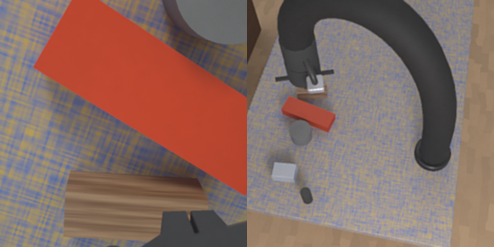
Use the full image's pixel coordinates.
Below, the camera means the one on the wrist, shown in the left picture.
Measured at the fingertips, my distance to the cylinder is 10 centimetres.
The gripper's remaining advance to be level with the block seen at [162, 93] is 9 centimetres.
